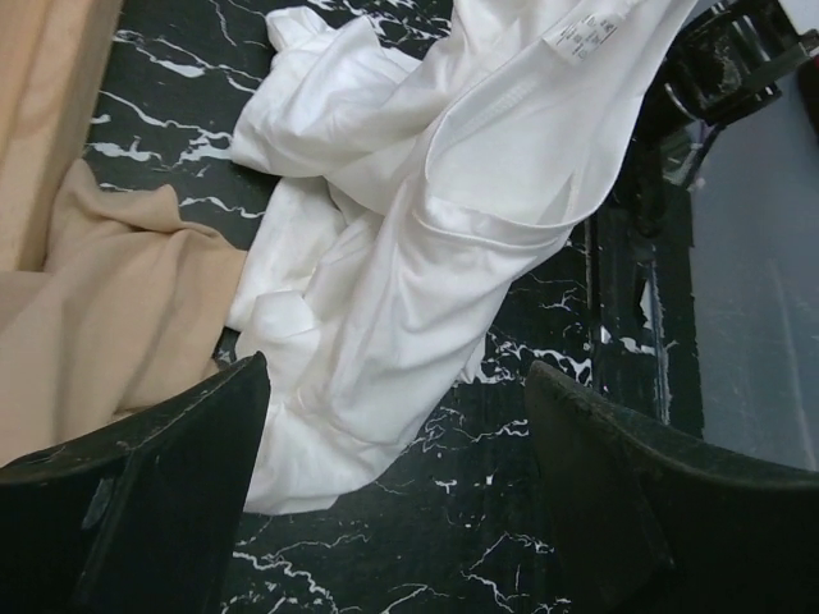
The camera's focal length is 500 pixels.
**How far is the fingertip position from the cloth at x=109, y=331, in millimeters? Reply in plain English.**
About 141mm.

